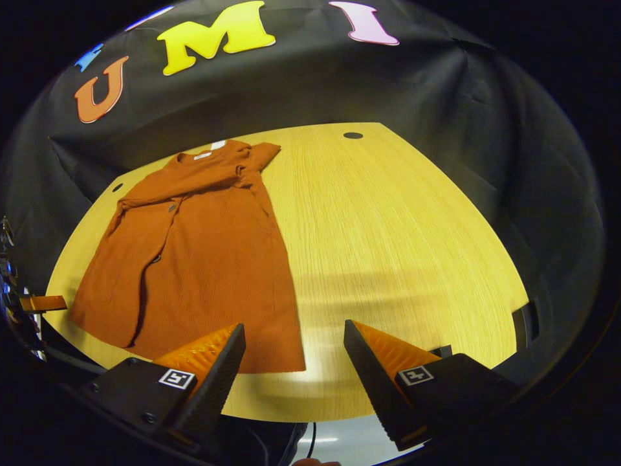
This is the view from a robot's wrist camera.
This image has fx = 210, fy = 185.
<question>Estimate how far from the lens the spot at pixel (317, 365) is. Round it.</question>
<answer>0.16 m</answer>
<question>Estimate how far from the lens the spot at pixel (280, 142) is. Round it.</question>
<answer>0.52 m</answer>
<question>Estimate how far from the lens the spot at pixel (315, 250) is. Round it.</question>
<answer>0.26 m</answer>
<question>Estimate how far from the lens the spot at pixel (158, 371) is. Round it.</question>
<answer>0.05 m</answer>
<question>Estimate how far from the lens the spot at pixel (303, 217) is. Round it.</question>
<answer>0.30 m</answer>
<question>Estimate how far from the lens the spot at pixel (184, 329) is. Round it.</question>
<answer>0.18 m</answer>
